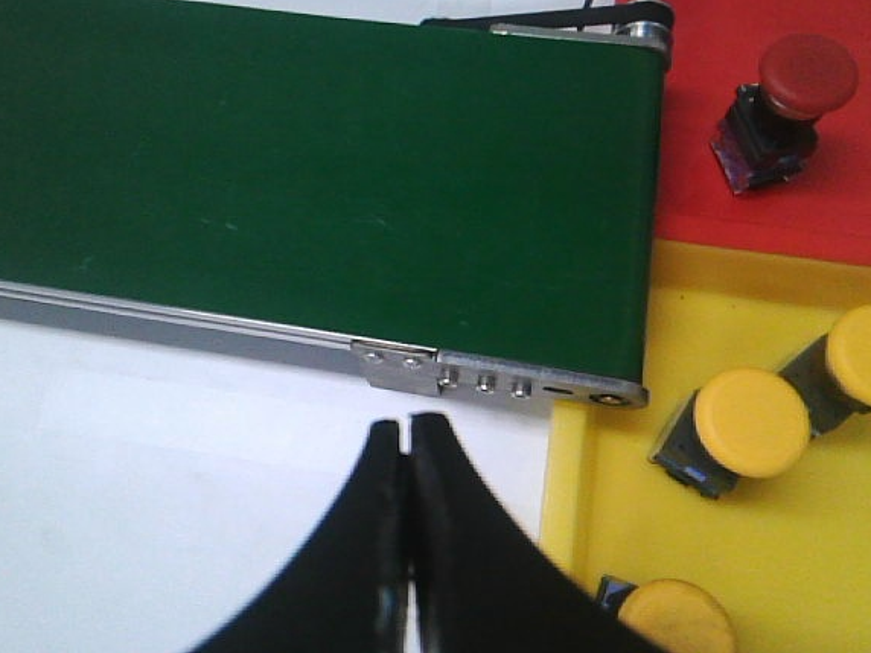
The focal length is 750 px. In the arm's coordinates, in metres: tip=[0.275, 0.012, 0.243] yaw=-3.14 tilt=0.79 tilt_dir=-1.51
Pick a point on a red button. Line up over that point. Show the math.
Red button: pixel (809, 72)
Spot straight below the gripper: (451, 569)
Gap right in the image ≈ 0.155 m
Gap up in the image ≈ 0.183 m
Image right, in the arm's axes = (cos(yaw), sin(yaw)) = (cos(-3.14), sin(-3.14)) = (-1.000, -0.002)
Image up, in the arm's axes = (-sin(yaw), cos(yaw)) = (0.002, -1.000)
Move = gap right · image right + gap up · image up = 0.155 · (-1.000, -0.002) + 0.183 · (0.002, -1.000) = (-0.155, -0.183) m
New position = tip + move = (0.275, 0.012) + (-0.155, -0.183) = (0.120, -0.171) m
Length of the move = √((-0.155)² + (-0.183)²) = 0.240 m
Lined up already (within 0.02 m)? 0.240 ≥ 0.02, so no
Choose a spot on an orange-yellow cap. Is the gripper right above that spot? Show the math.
Orange-yellow cap: pixel (667, 609)
Spot straight below the gripper: (451, 569)
Gap right in the image ≈ 0.070 m
Gap up in the image ≈ -0.017 m
Image right, in the arm's axes = (cos(yaw), sin(yaw)) = (cos(-3.14), sin(-3.14)) = (-1.000, -0.002)
Image up, in the arm's axes = (-sin(yaw), cos(yaw)) = (0.002, -1.000)
Move = gap right · image right + gap up · image up = 0.070 · (-1.000, -0.002) + (-0.017) · (0.002, -1.000) = (-0.070, 0.017) m
New position = tip + move = (0.275, 0.012) + (-0.070, 0.017) = (0.205, 0.029) m
Length of the move = √((-0.070)² + 0.017²) = 0.072 m
Lined up (within 0.02 m)? 0.072 ≥ 0.02, so no
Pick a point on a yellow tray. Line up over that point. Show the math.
Yellow tray: pixel (795, 548)
Spot straight below the gripper: (451, 569)
Gap right in the image ≈ 0.143 m
Gap up in the image ≈ 0.007 m
Image right, in the arm's axes = (cos(yaw), sin(yaw)) = (cos(-3.14), sin(-3.14)) = (-1.000, -0.002)
Image up, in the arm's axes = (-sin(yaw), cos(yaw)) = (0.002, -1.000)
Move = gap right · image right + gap up · image up = 0.143 · (-1.000, -0.002) + 0.007 · (0.002, -1.000) = (-0.143, -0.007) m
New position = tip + move = (0.275, 0.012) + (-0.143, -0.007) = (0.132, 0.005) m
Length of the move = √((-0.143)² + (-0.007)²) = 0.143 m
Lined up already (within 0.02 m)? 0.143 ≥ 0.02, so no
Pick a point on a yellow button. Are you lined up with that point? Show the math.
Yellow button: pixel (751, 419)
Spot straight below the gripper: (451, 569)
Gap right in the image ≈ 0.107 m
Gap up in the image ≈ 0.043 m
Image right, in the arm's axes = (cos(yaw), sin(yaw)) = (cos(-3.14), sin(-3.14)) = (-1.000, -0.002)
Image up, in the arm's axes = (-sin(yaw), cos(yaw)) = (0.002, -1.000)
Move = gap right · image right + gap up · image up = 0.107 · (-1.000, -0.002) + 0.043 · (0.002, -1.000) = (-0.107, -0.043) m
New position = tip + move = (0.275, 0.012) + (-0.107, -0.043) = (0.168, -0.031) m
Length of the move = √((-0.107)² + (-0.043)²) = 0.115 m
Lined up (within 0.02 m)? 0.115 ≥ 0.02, so no
